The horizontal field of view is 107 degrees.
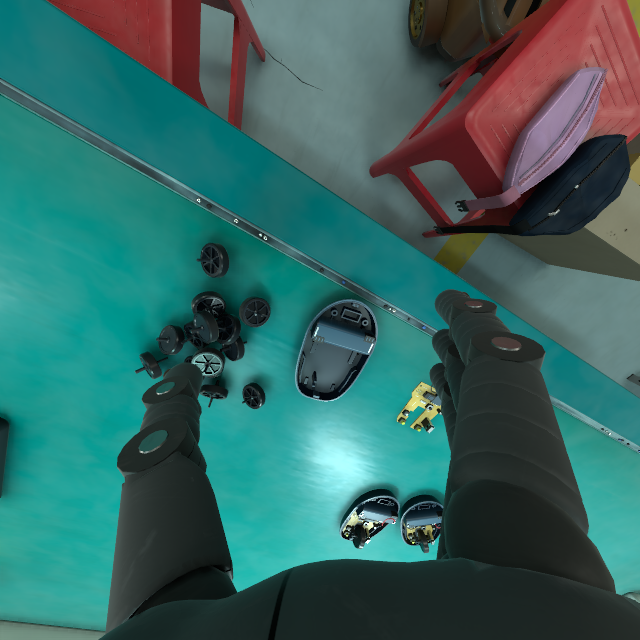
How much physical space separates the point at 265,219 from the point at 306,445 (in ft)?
0.788

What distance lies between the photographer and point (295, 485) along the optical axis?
29.6 centimetres

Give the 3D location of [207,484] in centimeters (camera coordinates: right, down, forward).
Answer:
(-3.4, 5.0, 7.1)

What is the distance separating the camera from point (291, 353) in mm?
220

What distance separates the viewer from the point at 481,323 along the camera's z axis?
8.2cm

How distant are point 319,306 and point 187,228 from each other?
0.116 m

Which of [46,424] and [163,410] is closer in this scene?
[163,410]

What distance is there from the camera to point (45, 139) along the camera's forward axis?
148 mm

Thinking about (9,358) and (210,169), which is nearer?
(210,169)

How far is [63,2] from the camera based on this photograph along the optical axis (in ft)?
1.129

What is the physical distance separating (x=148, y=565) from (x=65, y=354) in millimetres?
249

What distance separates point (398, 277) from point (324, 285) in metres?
0.063

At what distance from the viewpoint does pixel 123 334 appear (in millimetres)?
203

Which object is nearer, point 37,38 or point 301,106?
point 37,38

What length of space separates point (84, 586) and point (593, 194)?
1102 mm

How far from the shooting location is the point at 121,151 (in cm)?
15.3

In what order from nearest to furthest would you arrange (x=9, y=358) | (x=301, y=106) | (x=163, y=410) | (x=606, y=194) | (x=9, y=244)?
(x=163, y=410) → (x=9, y=244) → (x=9, y=358) → (x=606, y=194) → (x=301, y=106)

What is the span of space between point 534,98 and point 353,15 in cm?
64.5

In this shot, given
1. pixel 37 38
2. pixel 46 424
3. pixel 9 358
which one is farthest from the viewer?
pixel 46 424

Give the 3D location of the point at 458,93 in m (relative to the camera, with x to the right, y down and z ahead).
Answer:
(0.463, -0.758, 0.781)

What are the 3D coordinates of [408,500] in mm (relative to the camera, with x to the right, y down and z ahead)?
(121, 247, 320)

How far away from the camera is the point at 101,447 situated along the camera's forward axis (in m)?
0.253

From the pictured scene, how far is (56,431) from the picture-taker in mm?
241
